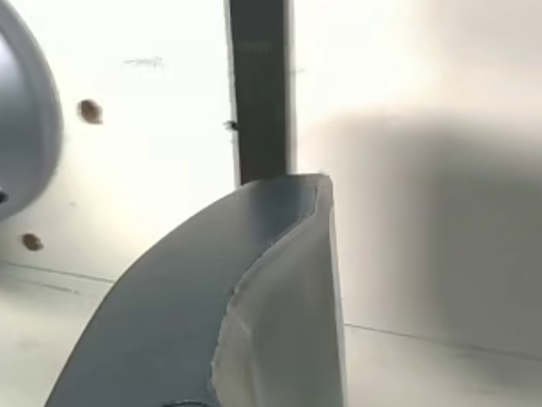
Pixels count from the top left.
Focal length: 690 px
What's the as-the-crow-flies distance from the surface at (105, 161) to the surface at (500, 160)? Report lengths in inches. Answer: 5.3 in.
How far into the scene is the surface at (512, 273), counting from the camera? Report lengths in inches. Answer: 8.7 in.
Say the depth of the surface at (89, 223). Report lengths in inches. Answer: 10.6 in.
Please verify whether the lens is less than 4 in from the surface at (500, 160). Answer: No.
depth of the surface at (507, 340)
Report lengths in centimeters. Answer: 23.6 cm.
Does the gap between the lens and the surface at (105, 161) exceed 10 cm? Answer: Yes.
